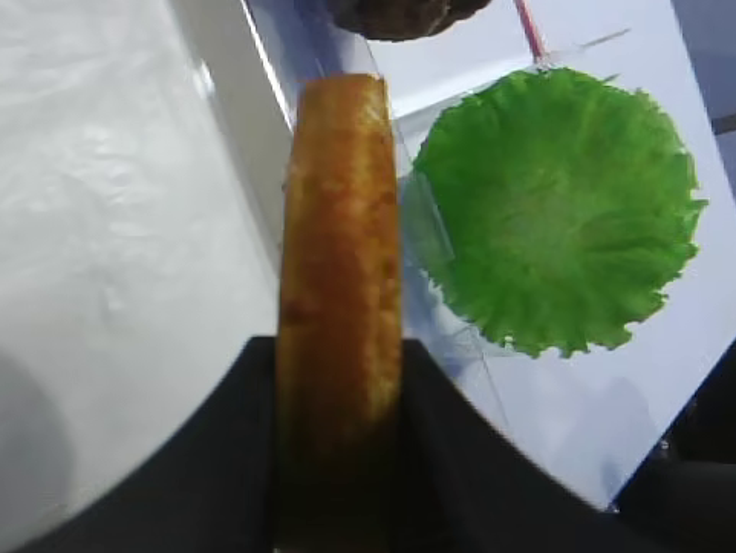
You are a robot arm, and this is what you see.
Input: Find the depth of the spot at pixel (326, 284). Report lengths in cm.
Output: Approximately 10.0 centimeters.
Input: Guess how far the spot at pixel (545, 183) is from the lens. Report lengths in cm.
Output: Approximately 31.1 centimeters.
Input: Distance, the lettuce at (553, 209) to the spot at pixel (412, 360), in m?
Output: Approximately 0.220 meters.
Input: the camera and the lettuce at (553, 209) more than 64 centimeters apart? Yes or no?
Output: No.
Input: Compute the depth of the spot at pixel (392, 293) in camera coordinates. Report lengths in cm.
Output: Approximately 10.3 centimeters.
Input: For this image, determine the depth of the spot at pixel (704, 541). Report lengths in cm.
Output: Approximately 44.2 centimeters.
